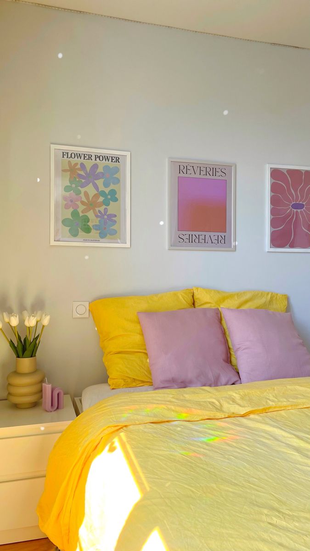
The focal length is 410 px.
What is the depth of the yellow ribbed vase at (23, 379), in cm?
199.3
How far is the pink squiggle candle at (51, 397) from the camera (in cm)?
195.9
